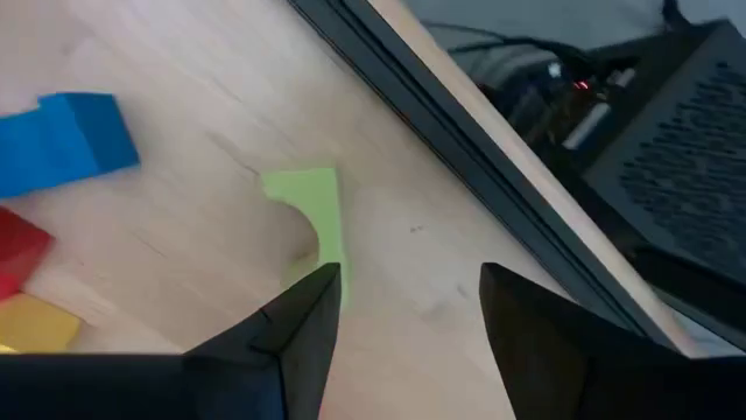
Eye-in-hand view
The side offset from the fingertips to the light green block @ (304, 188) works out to 4 centimetres left.
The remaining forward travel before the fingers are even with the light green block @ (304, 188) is 4 centimetres.
